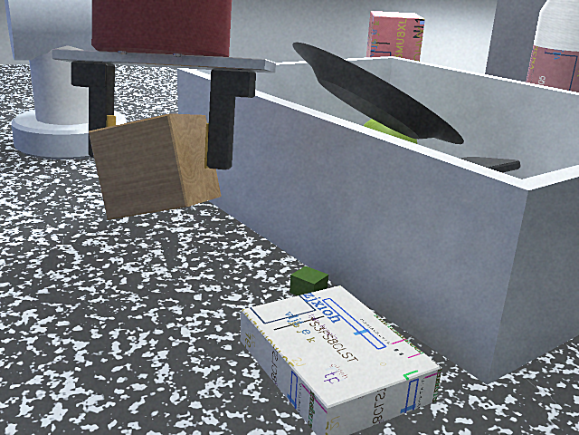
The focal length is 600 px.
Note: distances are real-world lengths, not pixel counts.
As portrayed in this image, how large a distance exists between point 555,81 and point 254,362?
49.0 cm

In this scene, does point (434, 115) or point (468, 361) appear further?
point (434, 115)

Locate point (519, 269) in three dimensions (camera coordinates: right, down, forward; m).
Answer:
(0.125, 0.028, 0.324)

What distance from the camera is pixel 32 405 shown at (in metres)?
0.32

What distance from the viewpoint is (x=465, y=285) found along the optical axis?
13.65 inches

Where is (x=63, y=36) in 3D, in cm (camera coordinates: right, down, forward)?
(-25.0, -20.0, 66.3)

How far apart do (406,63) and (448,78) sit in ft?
0.22

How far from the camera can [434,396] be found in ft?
1.08

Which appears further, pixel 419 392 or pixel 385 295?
pixel 385 295

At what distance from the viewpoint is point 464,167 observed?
333 mm

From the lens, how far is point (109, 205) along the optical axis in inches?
13.50

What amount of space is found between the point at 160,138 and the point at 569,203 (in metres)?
0.23

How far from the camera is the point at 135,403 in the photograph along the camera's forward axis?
12.60 inches

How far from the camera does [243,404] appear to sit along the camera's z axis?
0.32m

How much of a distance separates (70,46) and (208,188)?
412mm

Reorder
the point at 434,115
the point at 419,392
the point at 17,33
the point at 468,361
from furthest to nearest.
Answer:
the point at 17,33 → the point at 434,115 → the point at 468,361 → the point at 419,392

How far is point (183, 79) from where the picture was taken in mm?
591
